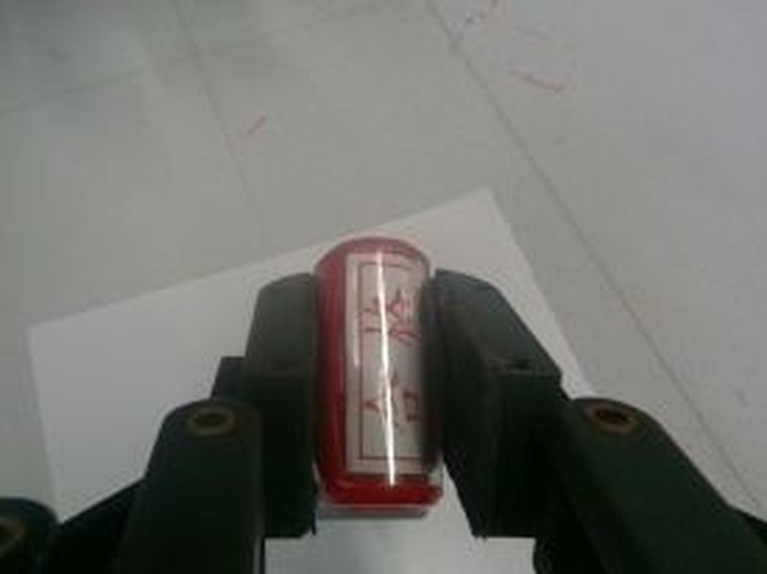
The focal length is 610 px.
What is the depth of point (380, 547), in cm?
14.9
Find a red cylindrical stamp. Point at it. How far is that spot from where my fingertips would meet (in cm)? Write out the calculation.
Where the fingertips would meet: pixel (367, 324), depth ≈ 11.2 cm
Red cylindrical stamp: pixel (375, 444), depth ≈ 8.6 cm
Ahead = object depth − fingertip depth = 8.6 − 11.2 = -2.6 cm
Right of the fingertips ≈ -0.1 cm
Down from the fingertips ≈ 1.5 cm
Straight-line distance = √(ahead² + right² + down²) = √((-2.6)² + (-0.1)² + 1.5²) = 3.0 cm
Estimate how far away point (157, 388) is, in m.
0.168
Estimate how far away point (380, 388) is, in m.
0.089
